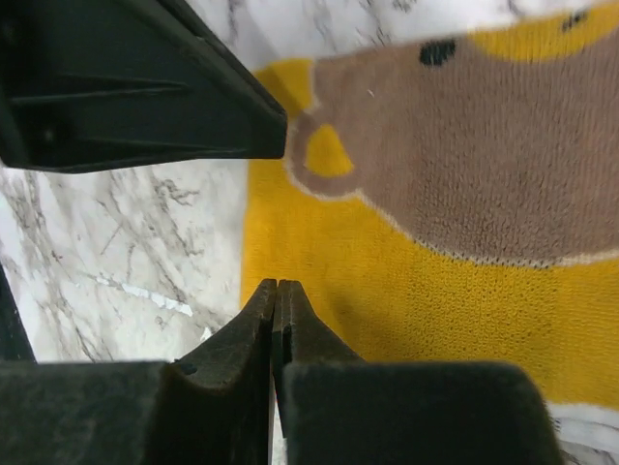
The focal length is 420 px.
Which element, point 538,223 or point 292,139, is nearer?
point 538,223

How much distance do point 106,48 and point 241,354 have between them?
0.09m

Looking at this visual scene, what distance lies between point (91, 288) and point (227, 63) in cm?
21.3

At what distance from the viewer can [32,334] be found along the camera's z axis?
32.1cm

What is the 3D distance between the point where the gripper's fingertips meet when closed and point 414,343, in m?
0.05

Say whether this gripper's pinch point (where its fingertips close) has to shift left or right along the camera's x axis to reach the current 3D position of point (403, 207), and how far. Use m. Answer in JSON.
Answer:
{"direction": "right", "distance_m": 0.044}

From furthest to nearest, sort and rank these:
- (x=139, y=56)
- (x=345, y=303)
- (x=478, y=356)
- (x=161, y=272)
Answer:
(x=161, y=272) → (x=345, y=303) → (x=478, y=356) → (x=139, y=56)

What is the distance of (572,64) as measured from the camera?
0.12 m

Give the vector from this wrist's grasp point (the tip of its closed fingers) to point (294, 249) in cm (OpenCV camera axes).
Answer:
(0.4, -1.2, 2.5)

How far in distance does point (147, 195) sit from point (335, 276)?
13.9 cm

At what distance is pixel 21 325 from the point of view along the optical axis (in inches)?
13.04

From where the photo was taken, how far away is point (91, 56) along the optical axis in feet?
0.38

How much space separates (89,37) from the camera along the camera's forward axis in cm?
11.3

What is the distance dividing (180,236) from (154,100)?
0.12 m

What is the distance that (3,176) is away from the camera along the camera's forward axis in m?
0.34

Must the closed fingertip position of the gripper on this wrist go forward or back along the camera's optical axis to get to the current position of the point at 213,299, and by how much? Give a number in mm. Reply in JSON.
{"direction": "forward", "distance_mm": 73}

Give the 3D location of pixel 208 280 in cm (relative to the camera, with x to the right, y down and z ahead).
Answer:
(-5.4, 2.6, 22.3)

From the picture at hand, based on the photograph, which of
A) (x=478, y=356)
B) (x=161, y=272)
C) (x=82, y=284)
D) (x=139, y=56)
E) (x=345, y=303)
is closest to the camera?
(x=139, y=56)

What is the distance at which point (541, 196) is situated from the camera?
0.426 ft

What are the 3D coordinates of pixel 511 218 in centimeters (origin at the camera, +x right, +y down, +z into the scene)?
(6.4, -0.4, 13.3)

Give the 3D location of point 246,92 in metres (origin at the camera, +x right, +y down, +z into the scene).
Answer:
(-0.019, -0.043, 0.128)

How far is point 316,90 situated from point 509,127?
0.231 feet

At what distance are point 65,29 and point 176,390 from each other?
11.7 cm

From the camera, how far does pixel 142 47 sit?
0.12 metres

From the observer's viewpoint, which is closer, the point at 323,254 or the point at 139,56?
the point at 139,56

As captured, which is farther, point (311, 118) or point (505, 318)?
point (311, 118)

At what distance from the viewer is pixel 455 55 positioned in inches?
5.36
